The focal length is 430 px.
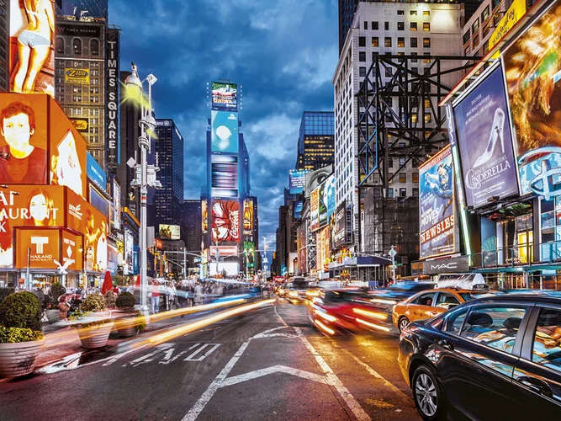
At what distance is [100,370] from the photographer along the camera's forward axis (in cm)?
837

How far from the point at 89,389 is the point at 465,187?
28089 millimetres

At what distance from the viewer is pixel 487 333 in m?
4.48

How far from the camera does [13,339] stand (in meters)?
7.68

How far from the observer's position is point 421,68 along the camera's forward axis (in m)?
76.1

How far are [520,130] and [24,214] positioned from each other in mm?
46880

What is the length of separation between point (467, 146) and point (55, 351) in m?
26.5

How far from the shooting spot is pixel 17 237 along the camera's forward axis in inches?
1822

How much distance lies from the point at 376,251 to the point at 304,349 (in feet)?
197

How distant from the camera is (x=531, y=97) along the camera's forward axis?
21.2 meters

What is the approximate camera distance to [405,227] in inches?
2720

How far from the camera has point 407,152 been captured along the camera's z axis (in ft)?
213

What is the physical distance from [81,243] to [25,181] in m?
12.3

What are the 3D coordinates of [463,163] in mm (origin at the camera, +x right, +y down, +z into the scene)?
(12414, -3160, 29230)

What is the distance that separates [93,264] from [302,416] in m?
66.4

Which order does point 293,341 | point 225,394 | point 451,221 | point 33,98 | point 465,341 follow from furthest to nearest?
point 33,98 → point 451,221 → point 293,341 → point 225,394 → point 465,341

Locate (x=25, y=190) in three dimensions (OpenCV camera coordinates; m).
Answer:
(-27.77, -2.15, 46.52)

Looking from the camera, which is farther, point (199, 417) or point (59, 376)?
point (59, 376)

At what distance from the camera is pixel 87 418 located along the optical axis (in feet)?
18.0

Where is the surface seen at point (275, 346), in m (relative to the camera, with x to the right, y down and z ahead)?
(-0.13, 3.45, 10.91)

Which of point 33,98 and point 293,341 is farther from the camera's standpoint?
point 33,98

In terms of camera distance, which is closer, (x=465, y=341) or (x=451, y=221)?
(x=465, y=341)

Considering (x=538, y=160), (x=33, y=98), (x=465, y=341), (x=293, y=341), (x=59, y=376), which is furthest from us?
(x=33, y=98)
